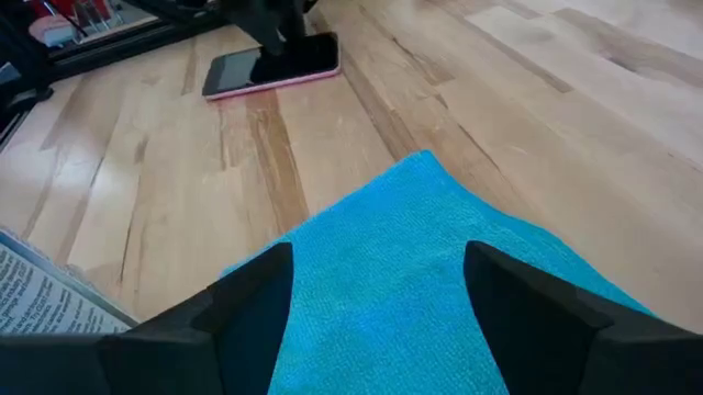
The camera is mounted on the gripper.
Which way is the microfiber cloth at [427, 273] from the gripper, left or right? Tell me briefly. Right!
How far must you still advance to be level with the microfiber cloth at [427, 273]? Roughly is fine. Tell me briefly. Estimated 63 mm.
